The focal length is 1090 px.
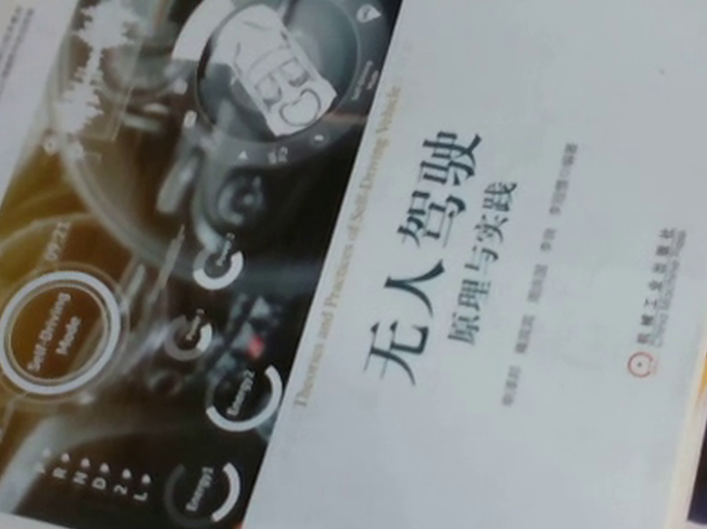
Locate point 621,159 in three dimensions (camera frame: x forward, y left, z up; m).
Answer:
(0.294, -0.072, 0.028)

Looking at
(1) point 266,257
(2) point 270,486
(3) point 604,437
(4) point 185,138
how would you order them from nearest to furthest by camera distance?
(3) point 604,437 → (2) point 270,486 → (1) point 266,257 → (4) point 185,138

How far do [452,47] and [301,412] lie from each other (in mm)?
116

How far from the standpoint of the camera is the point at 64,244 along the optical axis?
1.119 feet

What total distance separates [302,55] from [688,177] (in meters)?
0.12

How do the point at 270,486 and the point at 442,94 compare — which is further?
the point at 442,94

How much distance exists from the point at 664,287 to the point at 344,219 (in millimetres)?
92

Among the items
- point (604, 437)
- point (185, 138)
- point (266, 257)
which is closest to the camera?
point (604, 437)

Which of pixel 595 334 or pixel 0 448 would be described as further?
pixel 0 448

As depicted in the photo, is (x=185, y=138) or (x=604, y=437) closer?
(x=604, y=437)

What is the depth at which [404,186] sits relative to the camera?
1.025 ft

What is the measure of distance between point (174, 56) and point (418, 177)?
0.10 m

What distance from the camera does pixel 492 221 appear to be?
0.982 ft

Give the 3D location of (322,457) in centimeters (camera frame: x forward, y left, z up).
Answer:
(28.9, 0.8, -5.1)

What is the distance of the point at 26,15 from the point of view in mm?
386

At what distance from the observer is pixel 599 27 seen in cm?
31.1

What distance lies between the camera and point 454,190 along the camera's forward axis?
0.31 meters

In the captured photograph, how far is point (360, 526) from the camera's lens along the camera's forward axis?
0.28 m

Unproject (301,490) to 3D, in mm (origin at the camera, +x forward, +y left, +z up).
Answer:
(287, 14, -60)

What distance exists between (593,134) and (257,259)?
101 millimetres

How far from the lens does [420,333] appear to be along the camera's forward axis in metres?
0.29

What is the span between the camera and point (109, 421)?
0.31m

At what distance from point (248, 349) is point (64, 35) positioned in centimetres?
13.5
